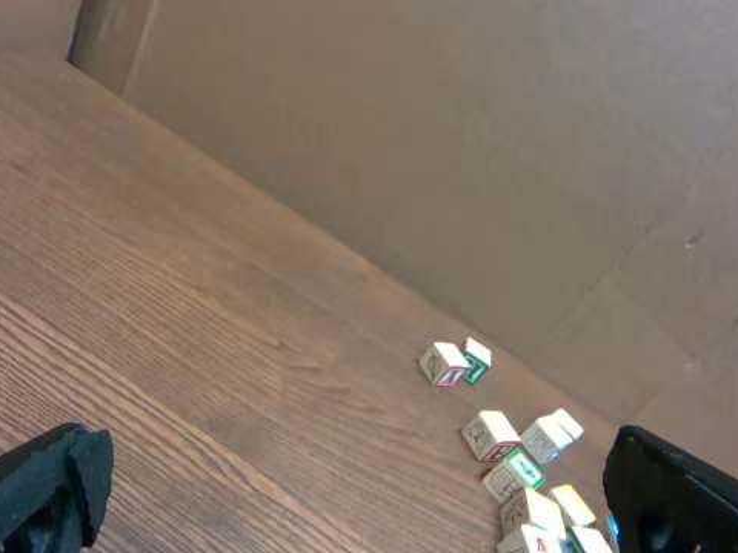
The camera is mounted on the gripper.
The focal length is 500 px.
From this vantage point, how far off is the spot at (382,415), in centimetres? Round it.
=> about 40cm
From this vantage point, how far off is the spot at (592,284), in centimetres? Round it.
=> about 60cm
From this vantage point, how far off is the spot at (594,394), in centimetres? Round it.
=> about 64cm
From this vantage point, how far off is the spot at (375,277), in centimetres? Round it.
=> about 61cm
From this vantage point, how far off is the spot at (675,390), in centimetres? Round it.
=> about 61cm
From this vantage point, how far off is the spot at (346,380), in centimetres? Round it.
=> about 41cm
